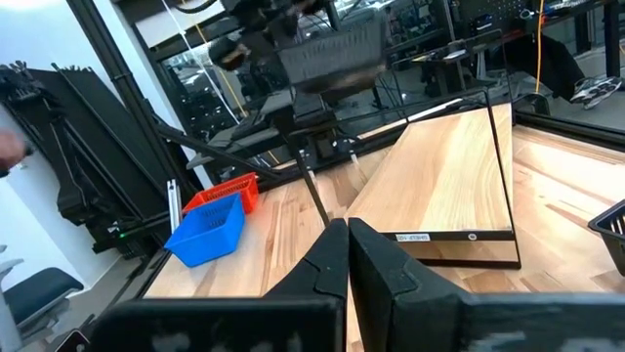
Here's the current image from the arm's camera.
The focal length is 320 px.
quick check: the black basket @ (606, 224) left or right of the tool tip right
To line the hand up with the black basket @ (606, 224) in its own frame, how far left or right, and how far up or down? right by 20.3 centimeters, then down by 6.0 centimeters
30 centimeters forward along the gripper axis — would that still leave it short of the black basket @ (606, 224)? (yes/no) no
